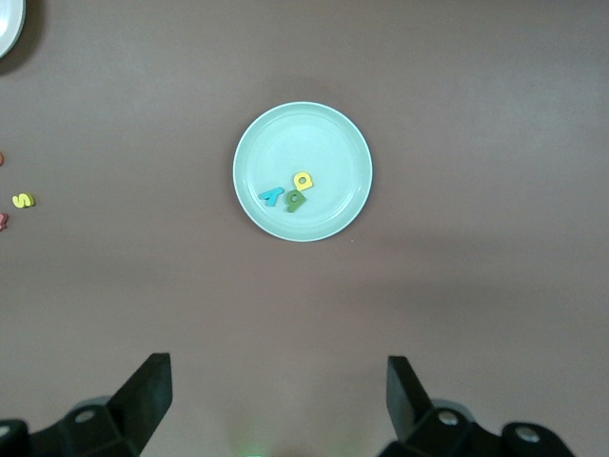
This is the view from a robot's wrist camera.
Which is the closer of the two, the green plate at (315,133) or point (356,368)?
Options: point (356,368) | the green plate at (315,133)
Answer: the green plate at (315,133)
